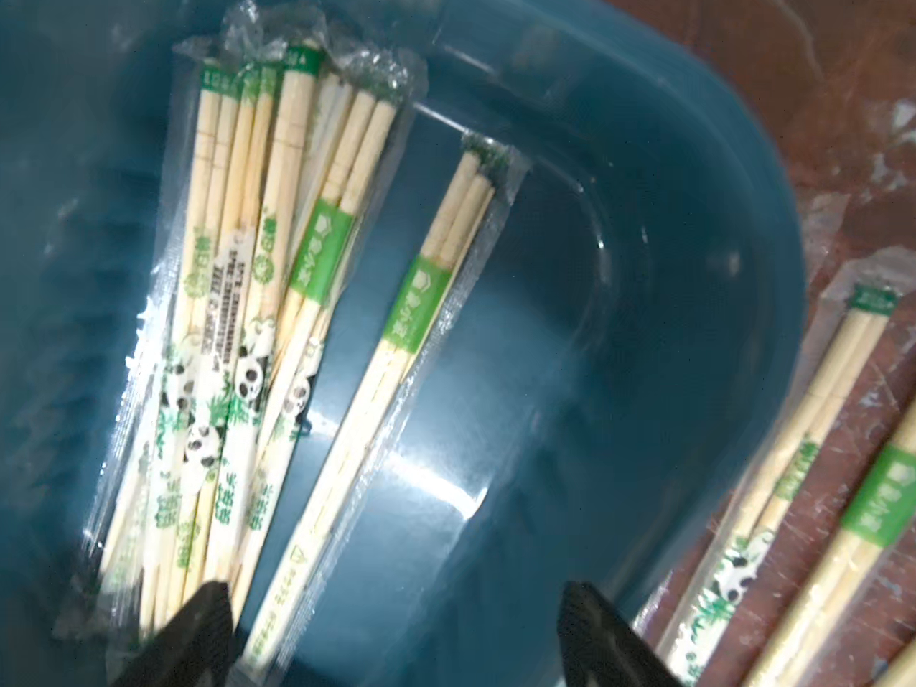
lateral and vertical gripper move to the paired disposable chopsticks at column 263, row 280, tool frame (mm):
39 left, 35 up
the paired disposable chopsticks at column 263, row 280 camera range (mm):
143
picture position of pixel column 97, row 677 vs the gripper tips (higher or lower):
lower
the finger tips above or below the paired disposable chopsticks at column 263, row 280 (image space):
below
